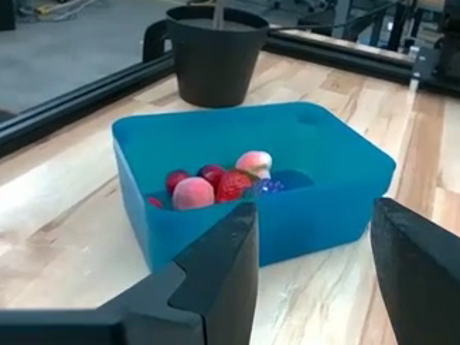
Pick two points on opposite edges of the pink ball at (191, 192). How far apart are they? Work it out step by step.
Real size ≈ 3.0 cm
Opposite edges: (173, 195), (212, 190)
Size in pixels = √((212 - 173)² + (195 - 190)²) = 39 px
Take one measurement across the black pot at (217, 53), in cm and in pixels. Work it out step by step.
Real size ≈ 9.5 cm
Opposite edges: (174, 56), (256, 56)
Size in pixels = 256 - 174 = 82 px
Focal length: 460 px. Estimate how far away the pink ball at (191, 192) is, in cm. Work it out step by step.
Distance = focal length · real size / size in pixels = 460 · 3.0 / 39 = 35.4 cm
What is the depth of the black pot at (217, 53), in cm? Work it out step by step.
Distance = focal length · real size / size in pixels = 460 · 9.5 / 82 = 53.3 cm
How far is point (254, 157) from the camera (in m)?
0.394
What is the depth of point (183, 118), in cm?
36.5
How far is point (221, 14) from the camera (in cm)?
54.6
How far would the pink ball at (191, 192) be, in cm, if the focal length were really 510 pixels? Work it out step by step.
Distance = focal length · real size / size in pixels = 510 · 3.0 / 39 = 39.2 cm
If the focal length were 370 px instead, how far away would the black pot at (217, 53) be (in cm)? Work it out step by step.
Distance = focal length · real size / size in pixels = 370 · 9.5 / 82 = 42.9 cm
